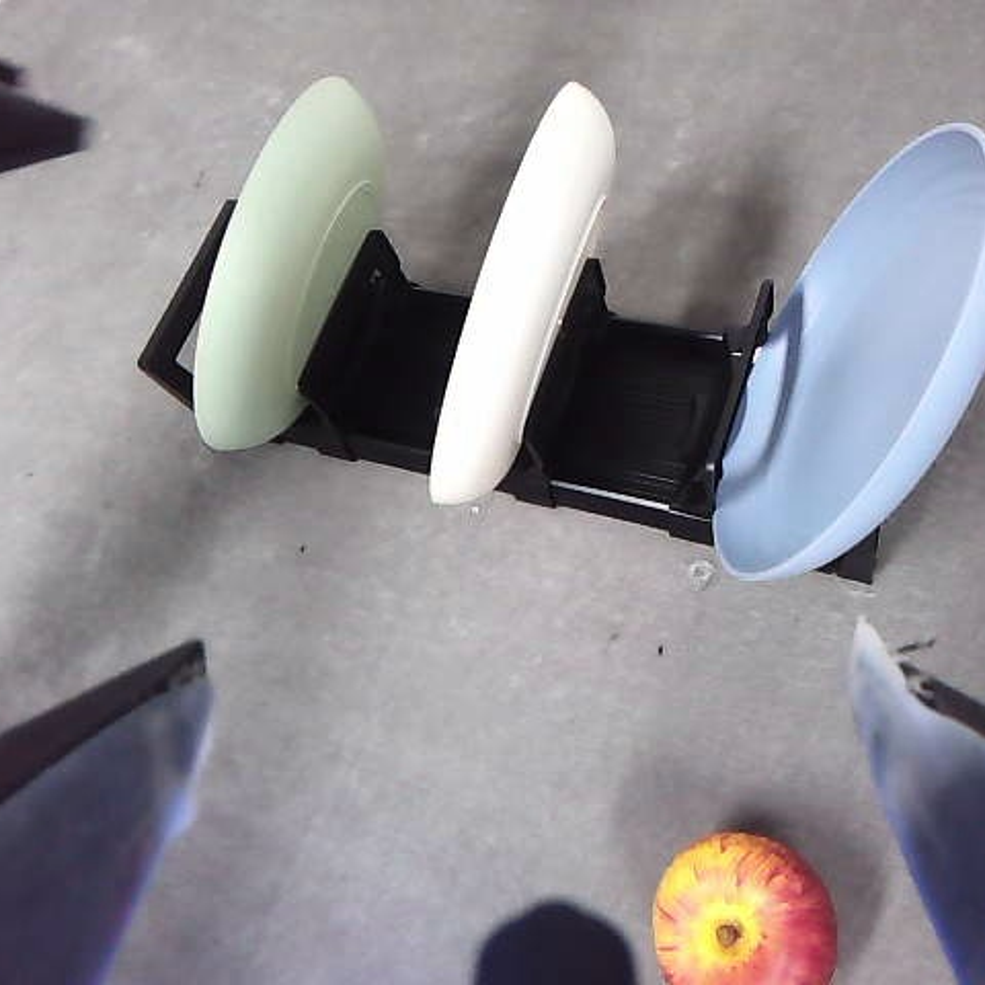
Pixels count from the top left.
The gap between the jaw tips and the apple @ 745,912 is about 26.3 cm.
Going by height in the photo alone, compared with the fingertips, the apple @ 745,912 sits lower.
